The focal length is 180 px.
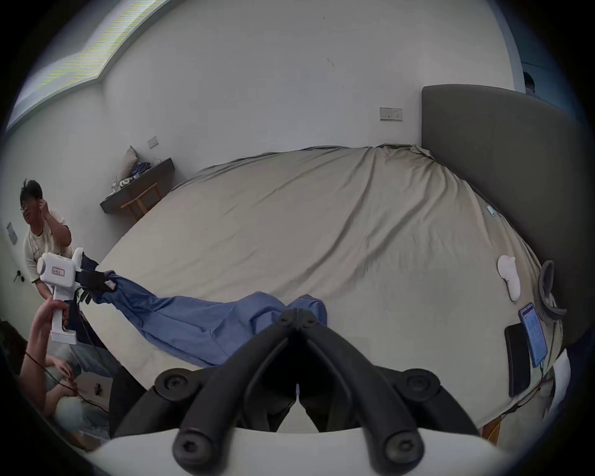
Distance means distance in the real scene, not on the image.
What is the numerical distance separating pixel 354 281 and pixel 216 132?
60.83 inches

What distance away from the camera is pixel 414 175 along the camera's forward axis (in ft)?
2.20

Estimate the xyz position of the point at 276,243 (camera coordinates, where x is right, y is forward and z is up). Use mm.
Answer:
(-56, 472, -14)

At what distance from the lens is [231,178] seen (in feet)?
3.26

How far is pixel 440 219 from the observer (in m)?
0.43

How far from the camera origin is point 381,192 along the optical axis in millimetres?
594

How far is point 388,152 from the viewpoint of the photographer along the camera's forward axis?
0.98 m

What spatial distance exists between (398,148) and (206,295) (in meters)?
1.42

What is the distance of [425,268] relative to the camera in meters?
0.32

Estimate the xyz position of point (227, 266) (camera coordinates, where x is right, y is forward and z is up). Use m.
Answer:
(-0.182, 0.436, -0.073)

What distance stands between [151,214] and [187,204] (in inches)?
14.70

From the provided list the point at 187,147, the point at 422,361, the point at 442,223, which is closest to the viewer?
the point at 422,361

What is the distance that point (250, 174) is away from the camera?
98.2 centimetres

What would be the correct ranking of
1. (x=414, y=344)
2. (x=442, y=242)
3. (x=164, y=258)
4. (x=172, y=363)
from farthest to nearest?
(x=164, y=258)
(x=442, y=242)
(x=172, y=363)
(x=414, y=344)

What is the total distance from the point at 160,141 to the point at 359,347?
2164 mm

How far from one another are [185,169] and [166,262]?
1.44 metres

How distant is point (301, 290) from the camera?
1.144ft

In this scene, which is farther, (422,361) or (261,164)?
(261,164)

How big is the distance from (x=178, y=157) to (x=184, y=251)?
1476 mm

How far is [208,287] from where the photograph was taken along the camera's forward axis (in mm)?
388

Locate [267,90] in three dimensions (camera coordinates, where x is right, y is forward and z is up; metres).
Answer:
(-0.218, 0.974, 1.070)

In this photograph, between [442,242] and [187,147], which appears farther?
[187,147]

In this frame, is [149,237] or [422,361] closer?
[422,361]
